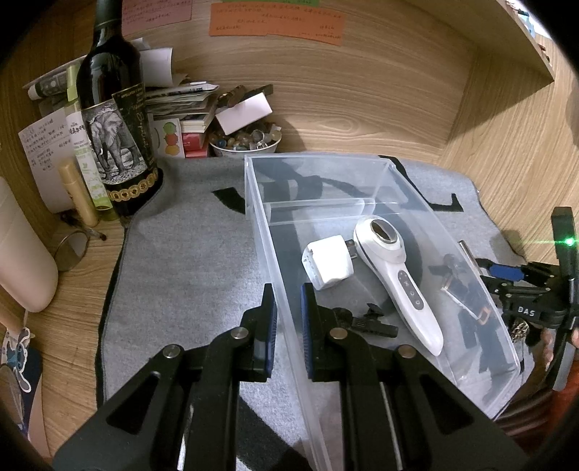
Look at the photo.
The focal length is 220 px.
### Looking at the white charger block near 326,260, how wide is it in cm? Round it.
4

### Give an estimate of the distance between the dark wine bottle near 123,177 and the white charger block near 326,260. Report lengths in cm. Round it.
21

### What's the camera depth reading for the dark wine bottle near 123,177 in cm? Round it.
17

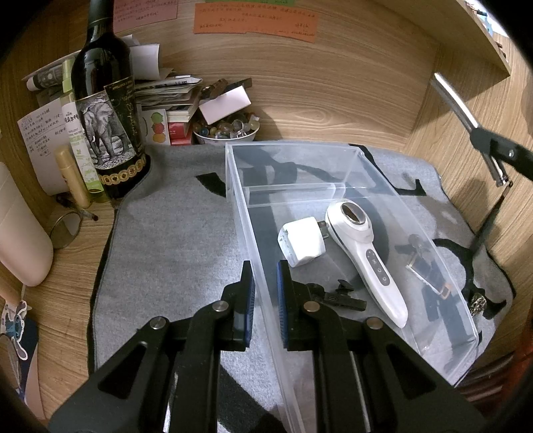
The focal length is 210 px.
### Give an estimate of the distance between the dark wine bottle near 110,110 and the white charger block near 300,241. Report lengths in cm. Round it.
22

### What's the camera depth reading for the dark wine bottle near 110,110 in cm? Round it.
13

